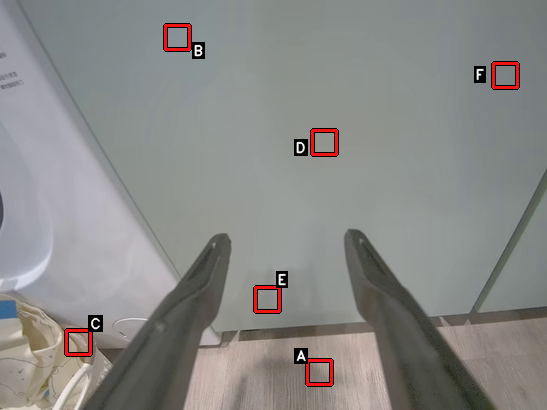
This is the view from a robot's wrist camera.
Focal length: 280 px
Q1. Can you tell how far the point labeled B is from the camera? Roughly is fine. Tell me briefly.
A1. Depth: 7 inches.

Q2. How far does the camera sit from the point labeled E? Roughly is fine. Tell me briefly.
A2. Close to 16 inches.

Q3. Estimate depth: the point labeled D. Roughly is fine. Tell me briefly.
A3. About 9 inches from the camera.

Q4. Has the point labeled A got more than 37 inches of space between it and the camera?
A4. no

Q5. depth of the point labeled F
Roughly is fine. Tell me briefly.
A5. Around 8 inches.

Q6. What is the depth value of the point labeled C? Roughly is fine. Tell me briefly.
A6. Roughly 17 inches from the viewpoint.

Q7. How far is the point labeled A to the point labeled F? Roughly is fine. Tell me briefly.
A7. My estimate is 19 inches.

